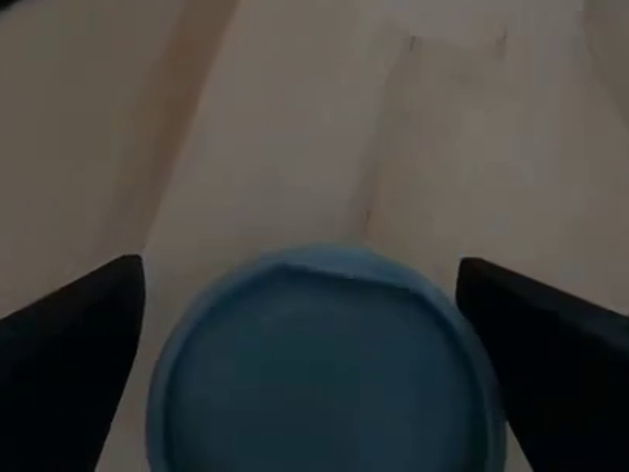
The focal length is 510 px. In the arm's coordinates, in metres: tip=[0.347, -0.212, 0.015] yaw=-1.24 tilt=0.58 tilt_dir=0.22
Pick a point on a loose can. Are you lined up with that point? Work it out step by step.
Loose can: at (323, 363)
Spot straight below the gripper: (310, 284)
Error right in the picture ≈ 0.000 m
Error up in the picture ≈ -0.016 m
Picture right, in the arm's axes = (cos(yaw), sin(yaw)) = (cos(-1.24), sin(-1.24)) = (0.325, -0.946)
Picture up, in the arm's axes = (-sin(yaw), cos(yaw)) = (0.946, 0.325)
Move = error right × picture right + error up × picture up = 0.000 × (0.325, -0.946) + (-0.016) × (0.946, 0.325) = (-0.015, -0.005) m
Goal = tip + move = (0.347, -0.212) + (-0.015, -0.005) = (0.332, -0.217) m
Distance to move = √((-0.015)² + (-0.005)²) = 0.016 m
Lined up (within 0.02 m)? 0.016 < 0.02, so yes
